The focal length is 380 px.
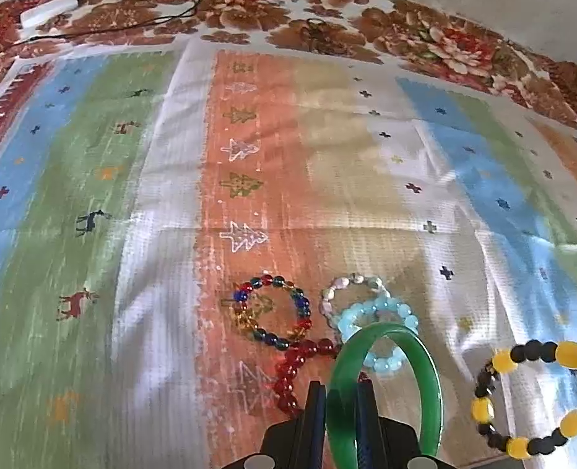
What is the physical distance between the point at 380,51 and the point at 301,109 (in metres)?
0.35

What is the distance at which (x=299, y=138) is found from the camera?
0.45 meters

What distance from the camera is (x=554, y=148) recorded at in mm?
646

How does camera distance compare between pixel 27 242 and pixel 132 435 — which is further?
pixel 27 242

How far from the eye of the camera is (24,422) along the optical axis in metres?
0.19

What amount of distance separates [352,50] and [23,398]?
0.75 meters

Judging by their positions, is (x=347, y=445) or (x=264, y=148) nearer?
(x=347, y=445)

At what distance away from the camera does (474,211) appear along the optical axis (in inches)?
16.35

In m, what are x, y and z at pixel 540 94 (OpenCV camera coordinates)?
(0.637, -0.405, 0.801)

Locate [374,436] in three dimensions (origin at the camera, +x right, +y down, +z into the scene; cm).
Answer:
(2.0, 4.9, 8.2)

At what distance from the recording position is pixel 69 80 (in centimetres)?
49.1

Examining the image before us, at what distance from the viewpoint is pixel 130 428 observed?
0.686 feet

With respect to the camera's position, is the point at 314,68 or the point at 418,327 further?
the point at 314,68

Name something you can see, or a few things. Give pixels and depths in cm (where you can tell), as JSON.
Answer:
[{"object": "green bangle", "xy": [382, 388]}, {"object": "cloth", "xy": [41, 240], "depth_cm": 29.7}]

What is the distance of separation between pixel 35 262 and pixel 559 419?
488mm

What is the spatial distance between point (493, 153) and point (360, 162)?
0.26m

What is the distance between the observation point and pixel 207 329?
0.27 meters

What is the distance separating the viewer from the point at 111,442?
0.653ft
